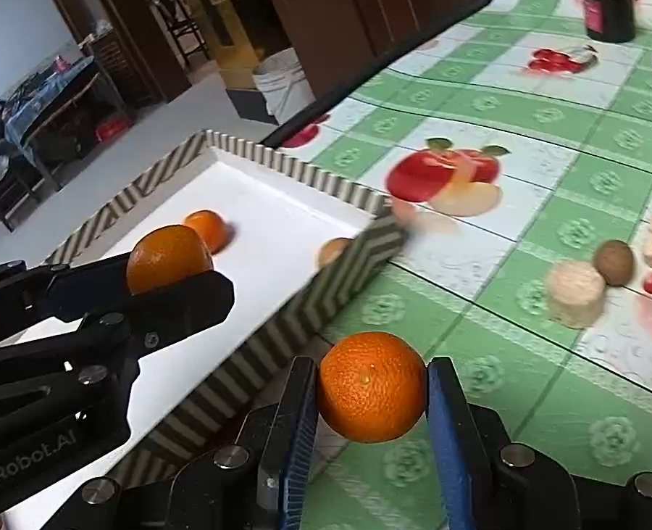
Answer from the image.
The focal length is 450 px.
Tell me how far into the scene the surface at <374, 502> sits, measured from the camera.
16.9 cm

Estimate the real-world distance between the surface at <374, 502> and the surface at <290, 348>.
9.1 cm

So how far is the surface at <564, 299> from the surface at <483, 441>?
12.5 cm

Let me know how far beyond the surface at <408, 405> the surface at <201, 75> sits along the viewing direction.
355.6 cm

between the surface at <483, 441> and the surface at <564, 299> which is further from camera
the surface at <564, 299>

Depth to the surface at <290, 348>, please.
23.1 cm

